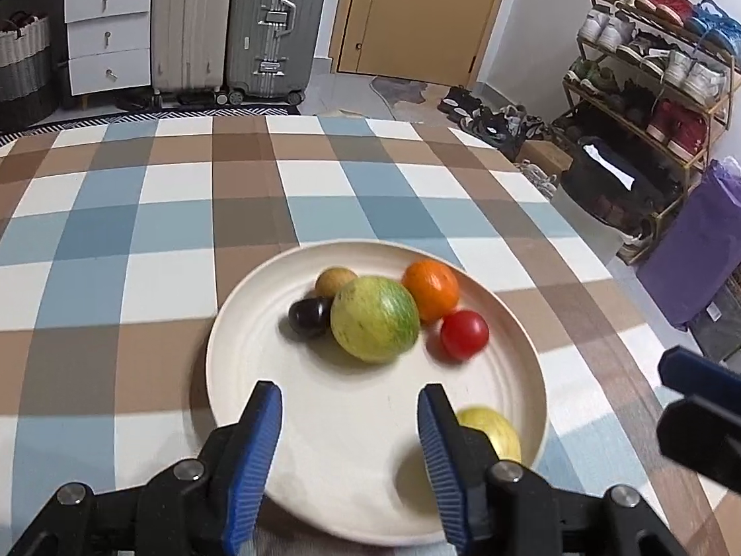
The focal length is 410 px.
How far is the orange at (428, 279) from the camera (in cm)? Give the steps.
True span ≈ 4.7 cm
Opposite edges: (418, 260), (447, 315)
Span in pixels = √((447 - 418)² + (315 - 260)²) = 62 px
Depth = focal length · true span / span in pixels = 410 · 4.7 / 62 = 31.1 cm
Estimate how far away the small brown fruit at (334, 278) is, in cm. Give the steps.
True span ≈ 3.0 cm
Opposite edges: (315, 295), (348, 267)
Span in pixels = √((348 - 315)² + (295 - 267)²) = 43 px
Depth = focal length · true span / span in pixels = 410 · 3.0 / 43 = 28.6 cm
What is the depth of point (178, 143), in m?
0.446
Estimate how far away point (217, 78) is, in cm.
155.3
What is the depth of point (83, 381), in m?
0.225
